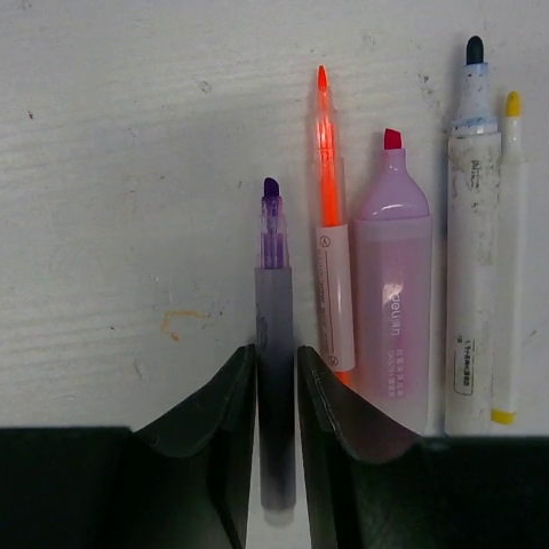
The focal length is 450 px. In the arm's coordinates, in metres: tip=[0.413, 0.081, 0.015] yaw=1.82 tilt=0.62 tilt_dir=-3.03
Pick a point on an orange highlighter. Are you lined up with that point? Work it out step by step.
Orange highlighter: pixel (332, 235)
Going straight down, the gripper lands at: (274, 335)
Error right in the image: about 0.017 m
Error up in the image: about 0.034 m
Image right, in the arm's axes = (cos(yaw), sin(yaw)) = (cos(1.82), sin(1.82)) = (-0.247, 0.969)
Image up, in the arm's axes = (-sin(yaw), cos(yaw)) = (-0.969, -0.247)
Move = error right * image right + error up * image up = 0.017 * (-0.247, 0.969) + 0.034 * (-0.969, -0.247) = (-0.037, 0.008) m
Goal = tip + move = (0.413, 0.081) + (-0.037, 0.008) = (0.376, 0.089) m
Length of the move = sqrt((-0.037)^2 + 0.008^2) = 0.038 m
Lined up (within 0.02 m)? 0.038 >= 0.02, so no
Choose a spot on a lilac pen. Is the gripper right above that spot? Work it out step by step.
Lilac pen: pixel (273, 275)
Going straight down, the gripper lands at: (274, 335)
Error right in the image: about -0.002 m
Error up in the image: about 0.025 m
Image right, in the arm's axes = (cos(yaw), sin(yaw)) = (cos(1.82), sin(1.82)) = (-0.247, 0.969)
Image up, in the arm's axes = (-sin(yaw), cos(yaw)) = (-0.969, -0.247)
Move = error right * image right + error up * image up = -0.002 * (-0.247, 0.969) + 0.025 * (-0.969, -0.247) = (-0.024, -0.008) m
Goal = tip + move = (0.413, 0.081) + (-0.024, -0.008) = (0.389, 0.073) m
Length of the move = sqrt((-0.024)^2 + (-0.008)^2) = 0.025 m
Lined up (within 0.02 m)? 0.025 >= 0.02, so no
